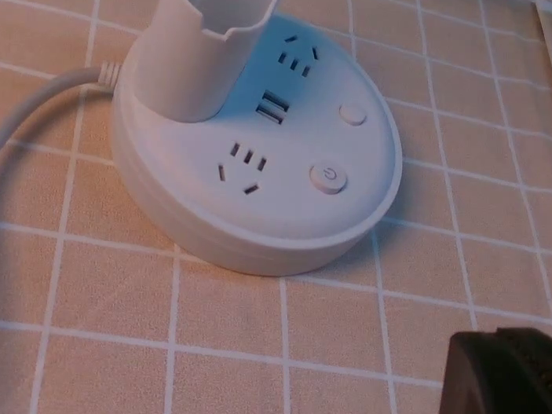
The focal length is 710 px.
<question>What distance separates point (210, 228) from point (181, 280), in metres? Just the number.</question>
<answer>0.027</answer>
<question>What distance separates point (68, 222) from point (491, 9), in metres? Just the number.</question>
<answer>0.321</answer>
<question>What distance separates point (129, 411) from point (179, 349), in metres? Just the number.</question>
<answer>0.030</answer>
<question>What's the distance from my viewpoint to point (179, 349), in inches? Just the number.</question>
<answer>10.6</answer>
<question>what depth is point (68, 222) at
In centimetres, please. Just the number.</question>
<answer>27.8</answer>
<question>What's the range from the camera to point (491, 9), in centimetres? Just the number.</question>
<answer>46.9</answer>
